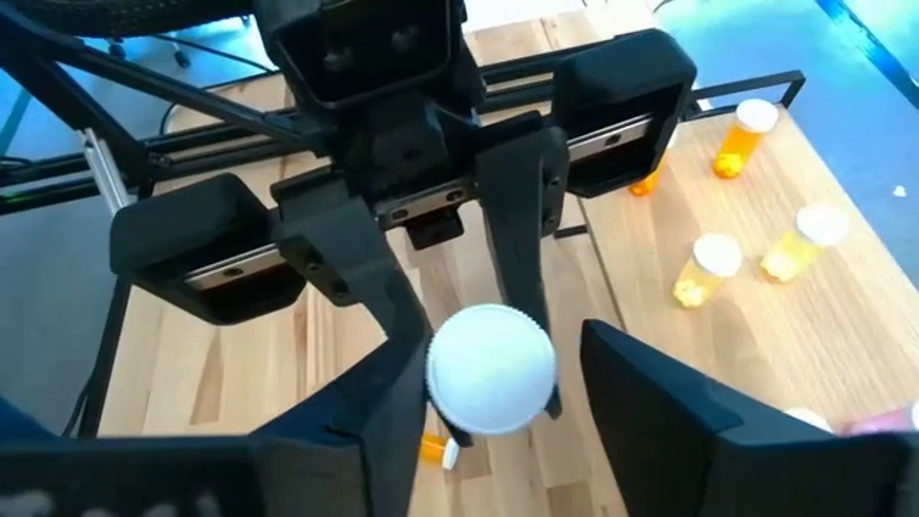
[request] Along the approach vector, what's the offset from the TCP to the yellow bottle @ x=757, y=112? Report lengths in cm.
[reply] 24.6 centimetres
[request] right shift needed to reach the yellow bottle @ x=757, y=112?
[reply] yes
